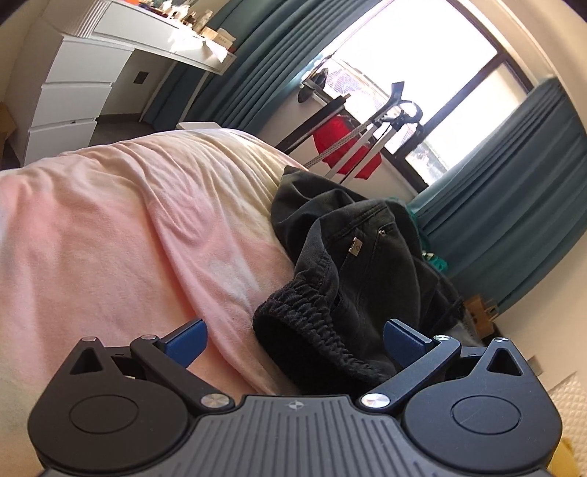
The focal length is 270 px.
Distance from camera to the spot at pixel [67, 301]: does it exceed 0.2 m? no
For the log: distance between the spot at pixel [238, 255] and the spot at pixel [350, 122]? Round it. 1.2 m
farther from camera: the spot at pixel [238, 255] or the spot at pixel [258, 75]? the spot at pixel [258, 75]
